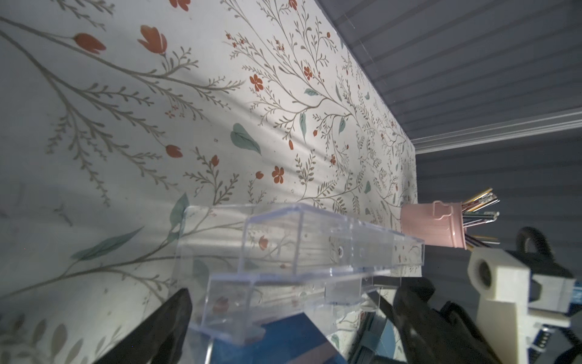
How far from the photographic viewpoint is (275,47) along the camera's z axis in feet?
0.688

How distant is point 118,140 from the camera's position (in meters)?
0.110

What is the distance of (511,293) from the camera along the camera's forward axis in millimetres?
149

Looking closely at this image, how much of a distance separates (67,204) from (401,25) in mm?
460

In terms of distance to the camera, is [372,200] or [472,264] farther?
[372,200]

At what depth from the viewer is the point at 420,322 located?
75mm

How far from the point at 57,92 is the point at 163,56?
0.057 m

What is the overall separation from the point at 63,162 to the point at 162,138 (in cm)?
4.4

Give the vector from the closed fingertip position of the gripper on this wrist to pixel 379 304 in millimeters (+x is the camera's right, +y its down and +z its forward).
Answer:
(105, 85, 149)

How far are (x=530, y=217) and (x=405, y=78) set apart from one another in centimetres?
47.1

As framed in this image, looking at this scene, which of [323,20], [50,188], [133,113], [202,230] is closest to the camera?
[50,188]

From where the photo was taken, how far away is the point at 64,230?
93 millimetres

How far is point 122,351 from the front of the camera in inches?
2.41

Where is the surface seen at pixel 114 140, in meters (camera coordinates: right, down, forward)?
(-0.095, -0.021, 0.109)

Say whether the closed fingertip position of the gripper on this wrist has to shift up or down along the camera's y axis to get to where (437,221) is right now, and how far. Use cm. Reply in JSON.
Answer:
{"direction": "down", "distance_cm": 2.8}

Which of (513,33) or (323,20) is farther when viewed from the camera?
(513,33)

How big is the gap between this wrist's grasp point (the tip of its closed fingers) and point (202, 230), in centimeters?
7.9

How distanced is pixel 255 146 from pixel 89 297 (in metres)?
0.132

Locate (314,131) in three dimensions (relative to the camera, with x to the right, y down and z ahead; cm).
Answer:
(2.9, -5.8, 25.0)

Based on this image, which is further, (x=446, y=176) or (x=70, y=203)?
(x=446, y=176)

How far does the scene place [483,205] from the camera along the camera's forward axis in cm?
41.2

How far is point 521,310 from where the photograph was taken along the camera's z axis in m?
0.148

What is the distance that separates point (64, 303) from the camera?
92 millimetres

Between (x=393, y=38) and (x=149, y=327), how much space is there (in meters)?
0.476

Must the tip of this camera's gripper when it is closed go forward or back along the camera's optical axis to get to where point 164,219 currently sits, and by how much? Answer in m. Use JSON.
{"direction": "forward", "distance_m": 0.029}

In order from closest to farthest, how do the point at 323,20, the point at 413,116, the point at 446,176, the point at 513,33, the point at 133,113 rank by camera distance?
the point at 133,113, the point at 323,20, the point at 513,33, the point at 413,116, the point at 446,176

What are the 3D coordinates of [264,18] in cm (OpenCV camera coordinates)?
(-2.7, -15.1, 20.1)
